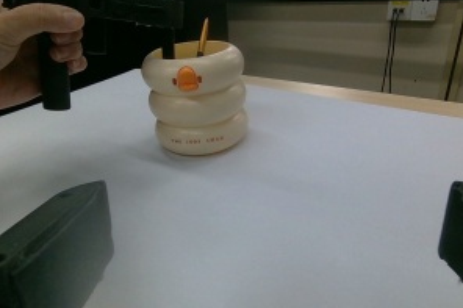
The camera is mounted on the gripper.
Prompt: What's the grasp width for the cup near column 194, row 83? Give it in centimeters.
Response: About 9.4 centimeters across.

